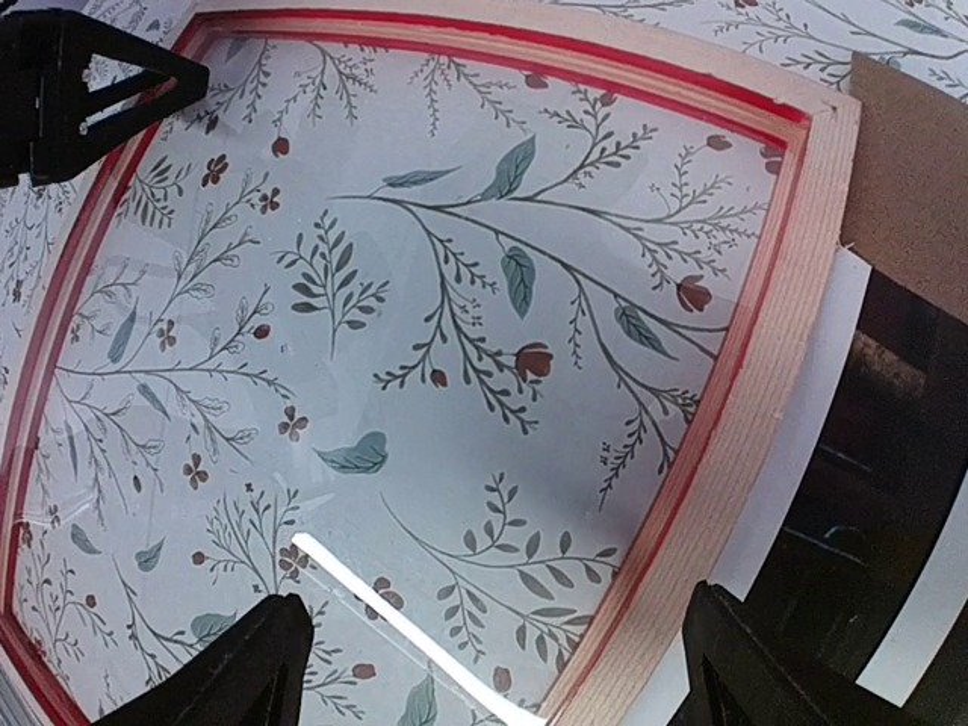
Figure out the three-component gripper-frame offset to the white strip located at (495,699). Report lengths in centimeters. right: 0.1; down: 7.2; forward: 1.9
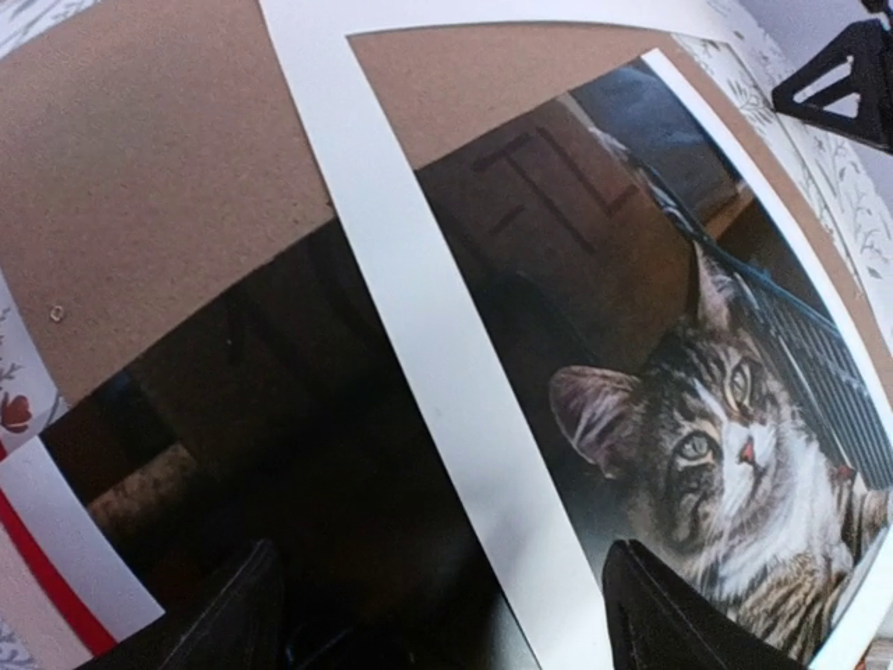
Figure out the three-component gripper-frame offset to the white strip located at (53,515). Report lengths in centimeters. left: 9.6; up: 0.9; back: 0.7
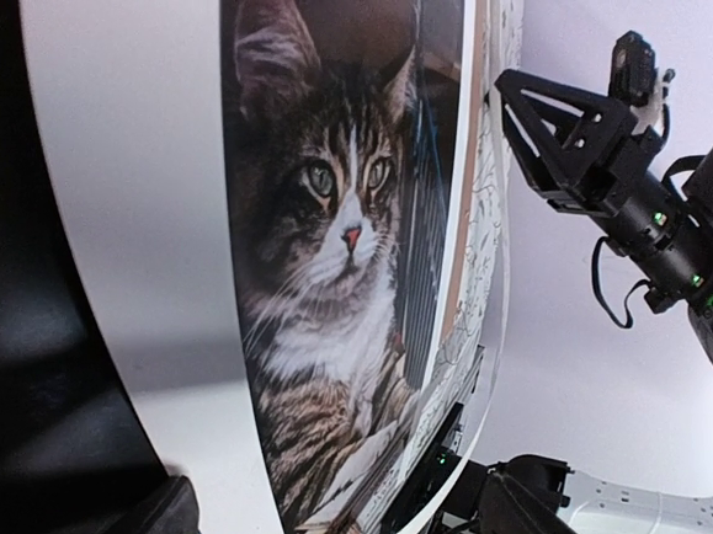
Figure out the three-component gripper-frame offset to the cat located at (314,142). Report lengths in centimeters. left: 0.7; up: 7.6; forward: 5.2
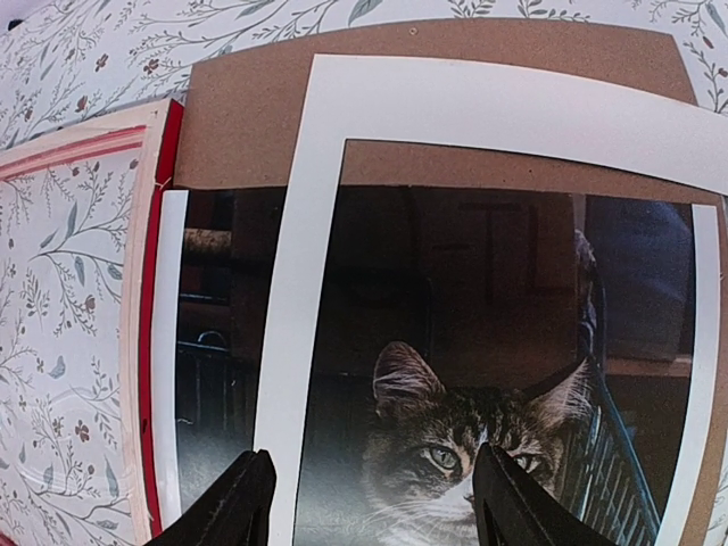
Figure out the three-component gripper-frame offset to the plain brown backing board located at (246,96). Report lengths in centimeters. left: 6.8; up: 9.3; forward: 15.9
